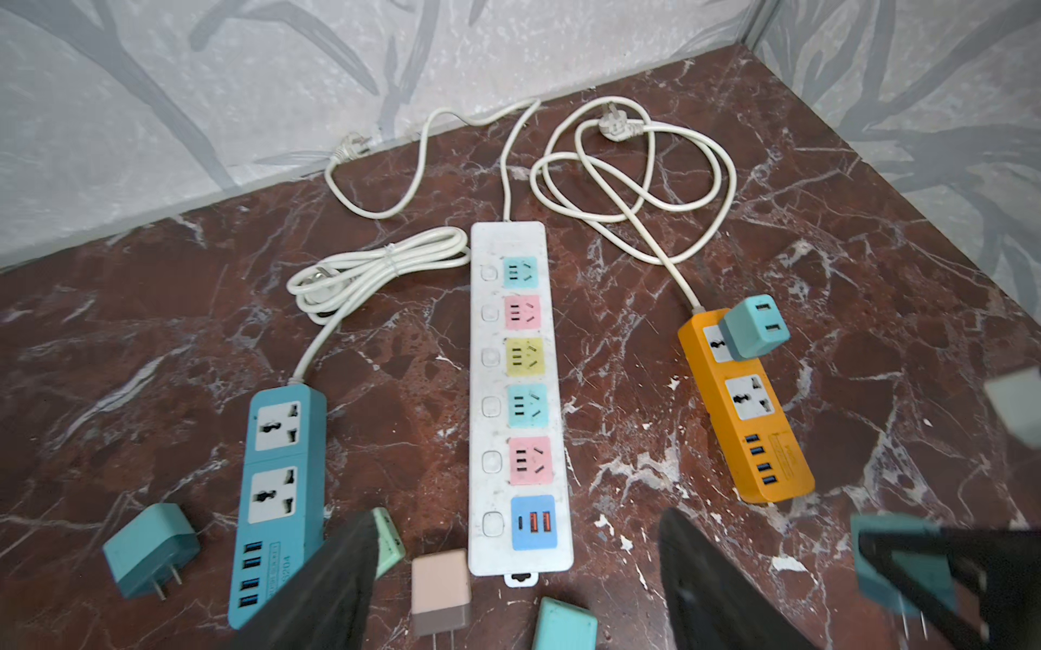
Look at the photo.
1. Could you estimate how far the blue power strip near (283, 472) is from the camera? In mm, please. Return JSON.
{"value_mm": 290}
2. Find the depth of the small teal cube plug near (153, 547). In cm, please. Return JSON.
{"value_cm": 27.1}
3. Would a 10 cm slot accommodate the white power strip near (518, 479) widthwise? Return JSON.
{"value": true}
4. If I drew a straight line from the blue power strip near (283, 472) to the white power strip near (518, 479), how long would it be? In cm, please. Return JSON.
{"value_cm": 18.6}
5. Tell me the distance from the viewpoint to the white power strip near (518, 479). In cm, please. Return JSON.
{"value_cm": 29.3}
